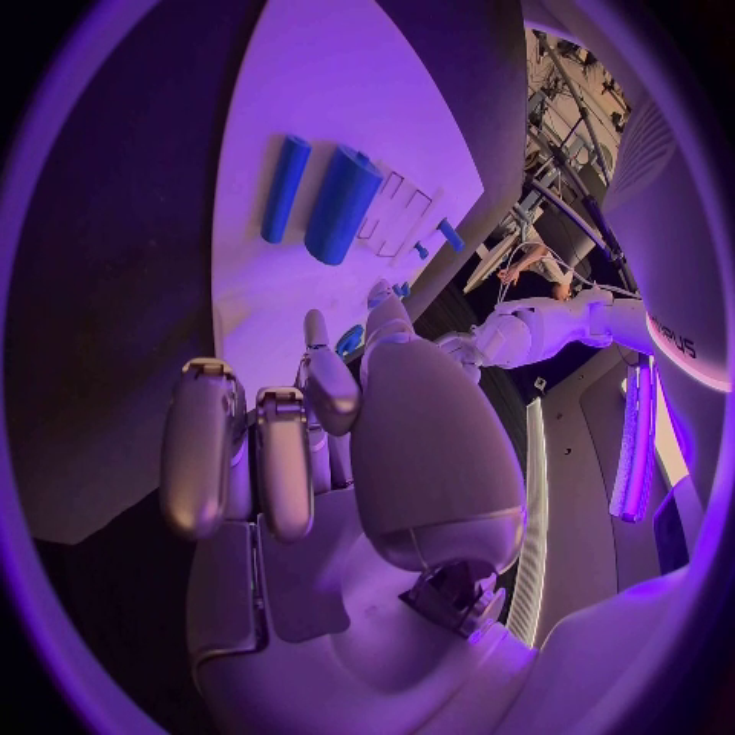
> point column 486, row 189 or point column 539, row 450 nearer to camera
Point column 486, row 189
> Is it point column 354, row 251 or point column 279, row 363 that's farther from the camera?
Point column 279, row 363
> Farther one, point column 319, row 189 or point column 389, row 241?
Point column 389, row 241
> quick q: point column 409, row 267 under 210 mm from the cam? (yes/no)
No
